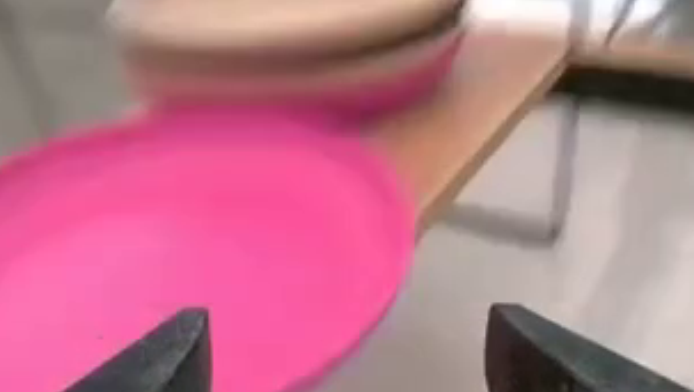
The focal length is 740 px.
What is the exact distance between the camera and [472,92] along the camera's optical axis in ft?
1.32

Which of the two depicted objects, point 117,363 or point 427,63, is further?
point 427,63

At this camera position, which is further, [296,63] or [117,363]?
[296,63]

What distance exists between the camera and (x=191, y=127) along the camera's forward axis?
1.131ft

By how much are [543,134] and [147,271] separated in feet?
1.51

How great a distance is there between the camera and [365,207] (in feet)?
0.96

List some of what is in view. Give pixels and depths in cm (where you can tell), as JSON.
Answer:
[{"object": "single magenta plate", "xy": [138, 280], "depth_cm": 28.1}, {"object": "beige plate", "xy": [287, 1]}]

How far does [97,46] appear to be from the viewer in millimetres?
3182

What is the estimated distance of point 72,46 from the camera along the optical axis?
3.24 meters

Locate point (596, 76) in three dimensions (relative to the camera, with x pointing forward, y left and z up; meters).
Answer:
(0.718, -0.233, 0.112)

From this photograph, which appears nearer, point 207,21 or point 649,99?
point 207,21

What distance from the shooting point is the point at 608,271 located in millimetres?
500

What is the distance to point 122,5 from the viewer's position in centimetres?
40.8

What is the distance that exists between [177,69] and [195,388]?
0.29 meters

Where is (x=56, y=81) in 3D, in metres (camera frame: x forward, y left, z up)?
(2.928, 1.182, 0.465)

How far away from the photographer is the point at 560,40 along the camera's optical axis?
464mm

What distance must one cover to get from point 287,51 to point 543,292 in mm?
252
